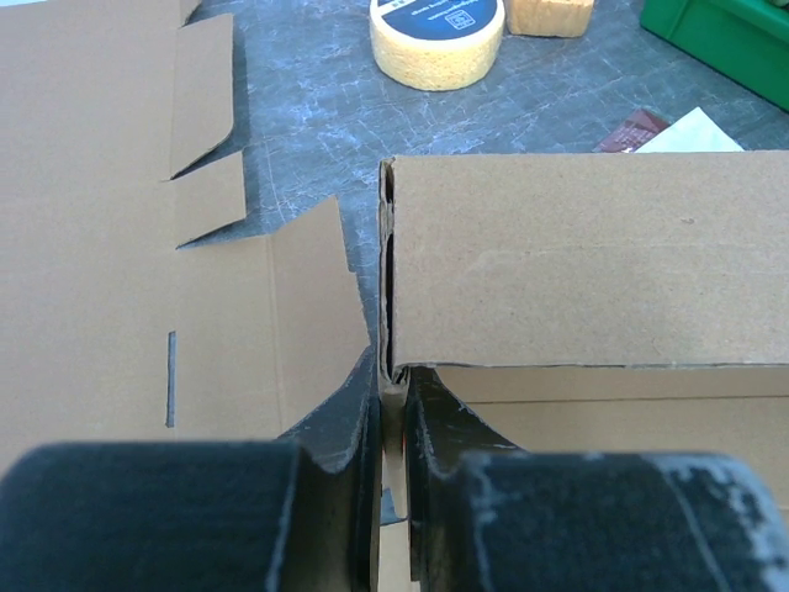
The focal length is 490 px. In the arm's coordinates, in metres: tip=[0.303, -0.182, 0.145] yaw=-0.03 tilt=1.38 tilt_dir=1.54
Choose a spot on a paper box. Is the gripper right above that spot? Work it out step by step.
Paper box: pixel (596, 299)
Where the gripper would land: (394, 360)
Gap right in the image: about 0.042 m
Gap up in the image: about -0.009 m (measured in the arm's xy plane; from this camera angle, the point appears above the landing spot)
Image right, in the arm's axes = (cos(yaw), sin(yaw)) = (cos(-0.03), sin(-0.03)) = (1.000, -0.030)
Image up, in the arm's axes = (-sin(yaw), cos(yaw)) = (0.030, 1.000)
Move = gap right * image right + gap up * image up = 0.042 * (1.000, -0.030) + (-0.009) * (0.030, 1.000) = (0.042, -0.010) m
New position = tip + move = (0.303, -0.182) + (0.042, -0.010) = (0.345, -0.192) m
Length of the move = sqrt(0.042^2 + (-0.010)^2) = 0.043 m
Lined up (within 0.02 m)? 0.043 >= 0.02, so no
